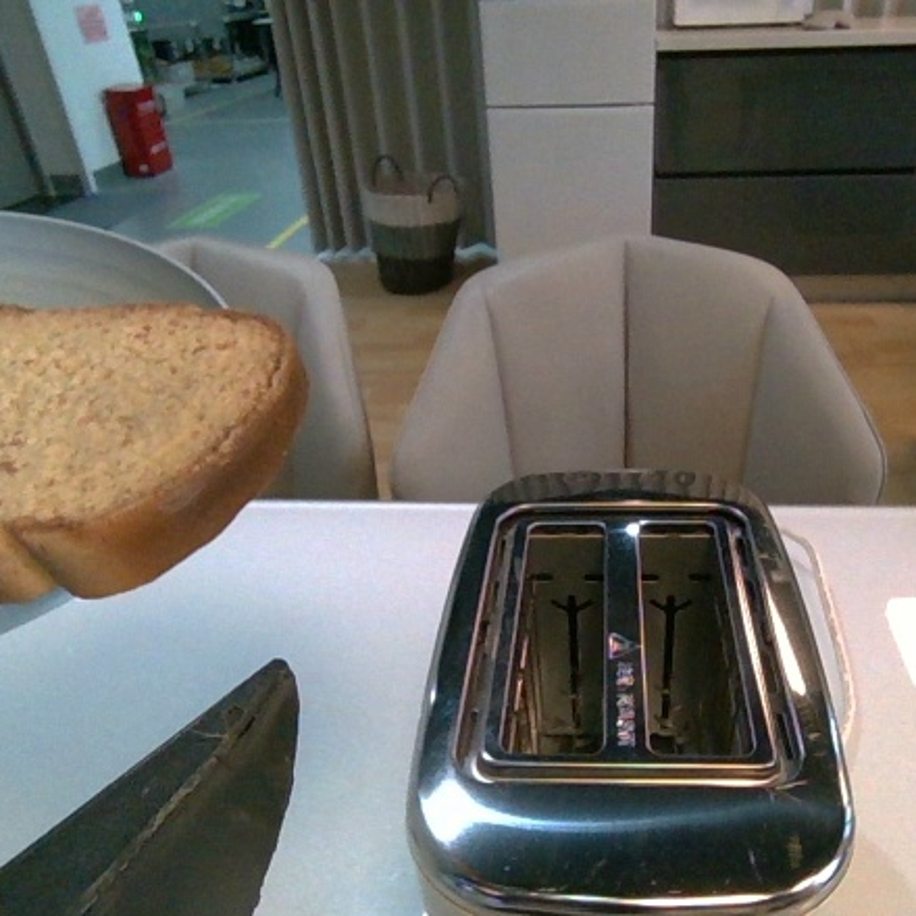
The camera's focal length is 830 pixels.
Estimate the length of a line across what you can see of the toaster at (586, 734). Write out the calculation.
Actual size ≈ 15.4 cm
Opposite edges: (419, 734), (840, 734)
Apparent size = 840 − 419 = 421 px
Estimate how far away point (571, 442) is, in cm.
92.2
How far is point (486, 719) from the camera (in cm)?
31.1
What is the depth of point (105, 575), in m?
0.183
